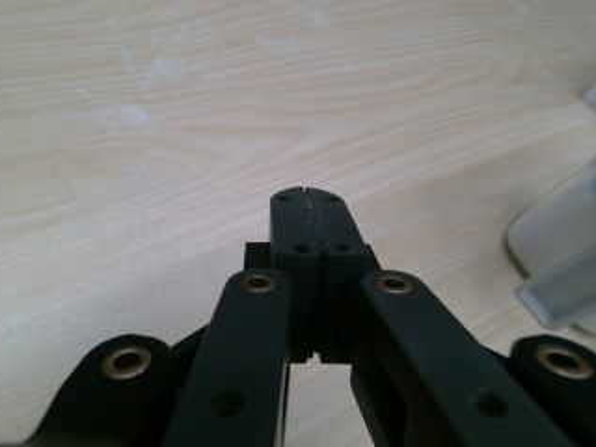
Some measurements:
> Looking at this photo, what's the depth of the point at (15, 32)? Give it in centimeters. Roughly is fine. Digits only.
21
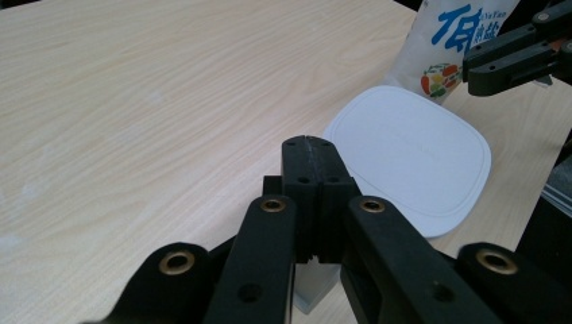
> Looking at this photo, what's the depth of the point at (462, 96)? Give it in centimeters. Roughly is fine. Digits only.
36
